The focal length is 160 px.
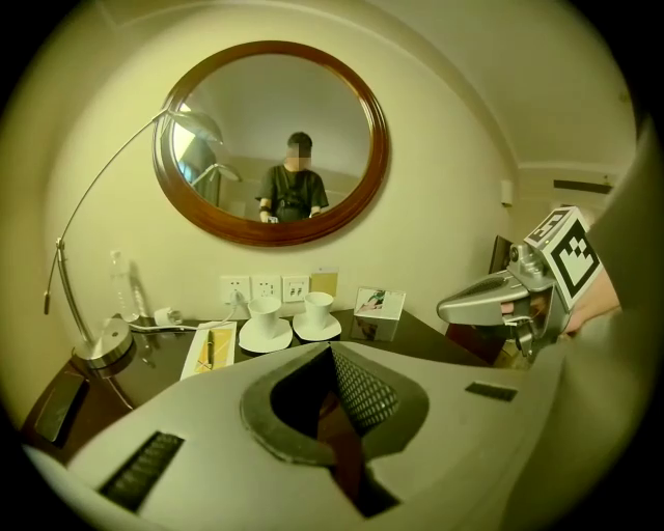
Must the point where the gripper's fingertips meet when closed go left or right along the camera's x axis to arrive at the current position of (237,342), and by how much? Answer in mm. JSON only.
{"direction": "left", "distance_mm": 244}

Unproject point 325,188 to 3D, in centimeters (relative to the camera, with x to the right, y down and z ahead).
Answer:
(-1.0, -23.1, 46.8)

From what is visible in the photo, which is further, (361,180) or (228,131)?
(361,180)

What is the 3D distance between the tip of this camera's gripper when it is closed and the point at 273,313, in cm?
28.9

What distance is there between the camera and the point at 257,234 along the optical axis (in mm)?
414

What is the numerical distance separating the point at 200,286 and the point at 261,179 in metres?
0.368

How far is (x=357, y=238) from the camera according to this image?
55.7 centimetres

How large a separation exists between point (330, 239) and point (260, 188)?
0.877 ft

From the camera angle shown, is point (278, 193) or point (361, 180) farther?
point (361, 180)

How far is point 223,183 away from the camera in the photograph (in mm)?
360

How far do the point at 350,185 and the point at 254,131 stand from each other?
343 millimetres

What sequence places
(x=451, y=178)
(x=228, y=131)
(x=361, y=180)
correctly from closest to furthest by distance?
(x=228, y=131), (x=361, y=180), (x=451, y=178)

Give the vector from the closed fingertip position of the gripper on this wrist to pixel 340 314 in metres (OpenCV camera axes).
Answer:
(0.037, 0.143, 0.443)

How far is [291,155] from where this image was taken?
41.1 cm

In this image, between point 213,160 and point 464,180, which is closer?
point 213,160

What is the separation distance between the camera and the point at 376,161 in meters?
0.498

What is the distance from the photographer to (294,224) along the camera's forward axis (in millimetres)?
447

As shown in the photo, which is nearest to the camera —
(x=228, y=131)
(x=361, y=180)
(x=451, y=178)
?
(x=228, y=131)

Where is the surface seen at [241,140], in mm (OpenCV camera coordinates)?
(-250, -347, 349)

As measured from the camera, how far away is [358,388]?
6.3 cm

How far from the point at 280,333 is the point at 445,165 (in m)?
1.100

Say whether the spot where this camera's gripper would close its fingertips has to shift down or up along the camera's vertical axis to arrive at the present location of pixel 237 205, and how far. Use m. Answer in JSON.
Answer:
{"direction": "up", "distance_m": 0.207}

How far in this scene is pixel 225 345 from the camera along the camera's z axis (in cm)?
32.6

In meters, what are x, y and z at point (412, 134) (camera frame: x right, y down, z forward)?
(0.385, -0.582, 0.550)

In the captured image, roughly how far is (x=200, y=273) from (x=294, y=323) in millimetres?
320

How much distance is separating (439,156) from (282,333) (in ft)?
3.505

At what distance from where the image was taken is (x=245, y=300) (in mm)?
450
